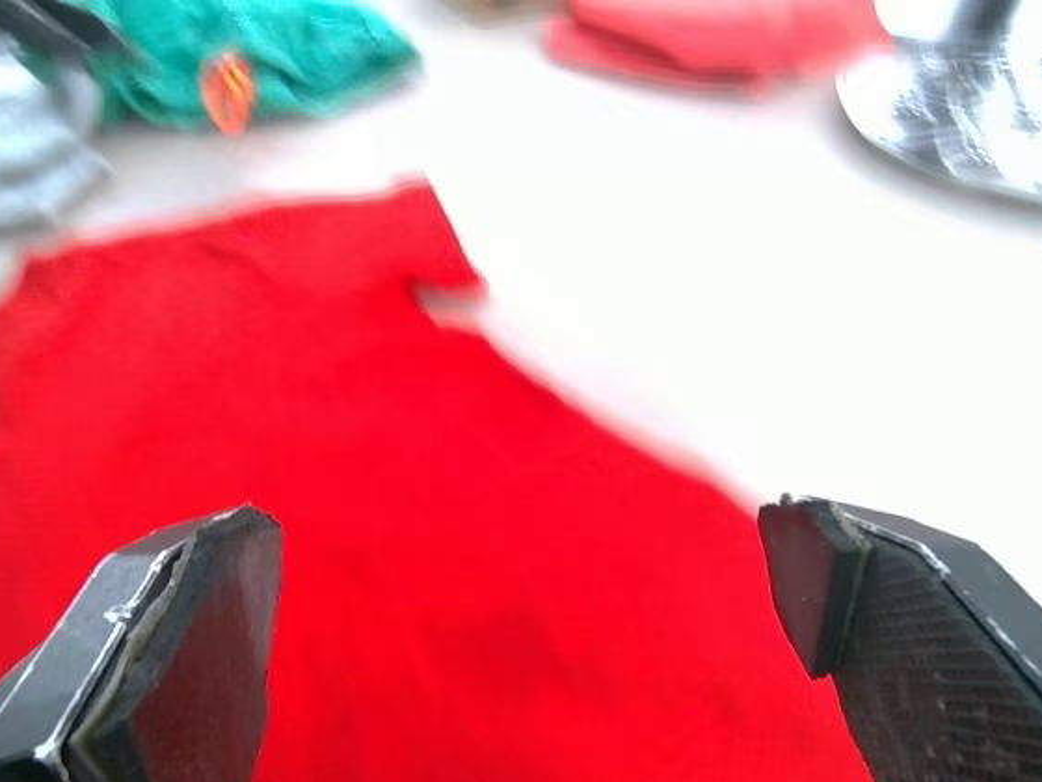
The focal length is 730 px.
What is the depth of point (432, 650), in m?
0.217
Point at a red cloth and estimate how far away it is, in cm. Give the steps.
Pixel: (750, 47)
Endpoints: (546, 43), (877, 43)
Apparent size = 877 - 546 = 331 px
Actual size ≈ 23.0 cm
Depth = focal length × actual size / apparent size = 730 × 23.0 / 331 = 50.7 cm
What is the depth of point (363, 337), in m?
0.322
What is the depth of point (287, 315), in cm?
33.6
